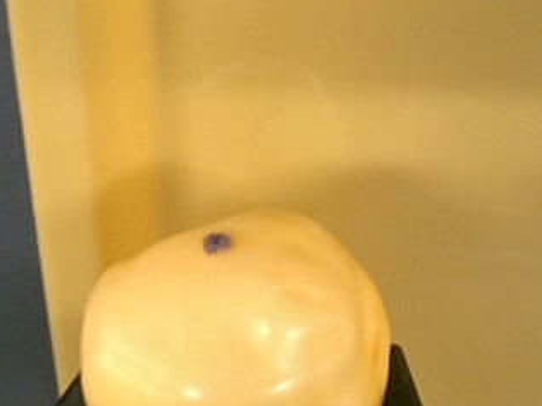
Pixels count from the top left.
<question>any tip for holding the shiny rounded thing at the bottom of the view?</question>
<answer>grip it gently but firmly</answer>
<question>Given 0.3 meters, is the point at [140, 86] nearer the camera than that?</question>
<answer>yes</answer>
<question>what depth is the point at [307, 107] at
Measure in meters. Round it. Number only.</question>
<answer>0.17</answer>
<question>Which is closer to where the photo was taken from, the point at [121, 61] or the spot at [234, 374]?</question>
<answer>spot at [234, 374]</answer>
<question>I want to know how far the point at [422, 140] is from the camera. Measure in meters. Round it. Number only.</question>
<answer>0.18</answer>
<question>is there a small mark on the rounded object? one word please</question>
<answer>yes</answer>
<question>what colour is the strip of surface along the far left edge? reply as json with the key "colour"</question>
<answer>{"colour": "dark grey"}</answer>
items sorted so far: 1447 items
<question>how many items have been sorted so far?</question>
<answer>1447 items have been sorted so far.</answer>
